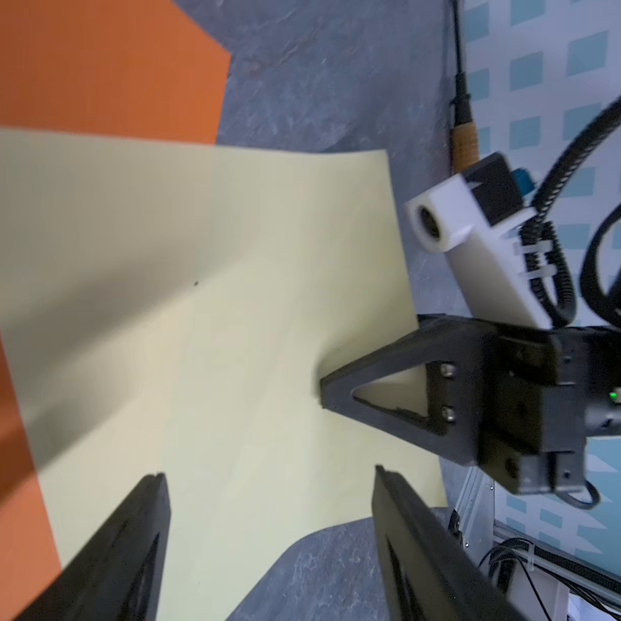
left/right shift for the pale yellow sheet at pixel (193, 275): 2.7 cm to the left
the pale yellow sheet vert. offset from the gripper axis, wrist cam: 3.7 cm up
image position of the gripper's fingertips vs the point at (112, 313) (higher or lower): lower
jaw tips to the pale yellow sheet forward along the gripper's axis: 5.9 cm
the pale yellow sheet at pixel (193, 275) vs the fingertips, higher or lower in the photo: higher
